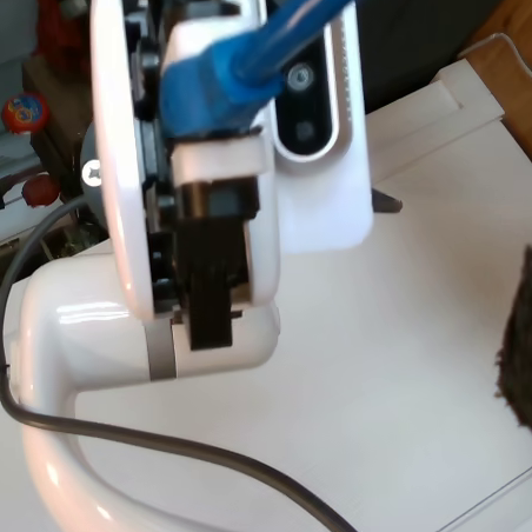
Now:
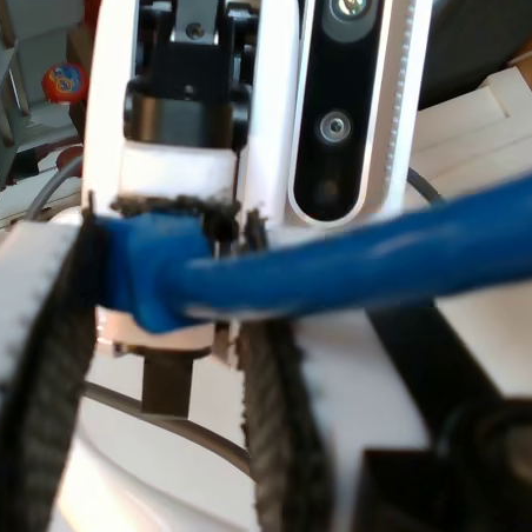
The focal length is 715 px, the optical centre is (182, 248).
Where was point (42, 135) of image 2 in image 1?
[5, 167]
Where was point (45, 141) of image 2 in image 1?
[8, 173]
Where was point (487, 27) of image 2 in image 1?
[434, 24]
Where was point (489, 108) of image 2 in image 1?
[442, 101]
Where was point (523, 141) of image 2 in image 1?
[478, 130]
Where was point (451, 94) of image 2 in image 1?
[405, 91]
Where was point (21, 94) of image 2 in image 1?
out of view
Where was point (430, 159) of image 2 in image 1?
[392, 155]
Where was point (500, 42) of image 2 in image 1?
[447, 37]
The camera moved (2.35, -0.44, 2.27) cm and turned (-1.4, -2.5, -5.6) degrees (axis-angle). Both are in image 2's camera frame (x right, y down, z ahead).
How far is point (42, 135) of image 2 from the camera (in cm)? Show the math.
In image 1: (5, 167)
Lens distortion: small
With the camera's turn undone = (5, 167) rotated by (1.4, 2.5, 5.6) degrees = (47, 135)
Shift in x = 47 − 42 = 5 px, too small to triangulate
Depth by eye ≈ 492.5 cm
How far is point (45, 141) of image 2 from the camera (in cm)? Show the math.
In image 1: (8, 173)
Lens distortion: small
With the camera's turn undone = (8, 173) rotated by (1.4, 2.5, 5.6) degrees = (49, 141)
Shift in x = 49 − 45 = 4 px, too small to triangulate
Depth by eye ≈ 495.0 cm
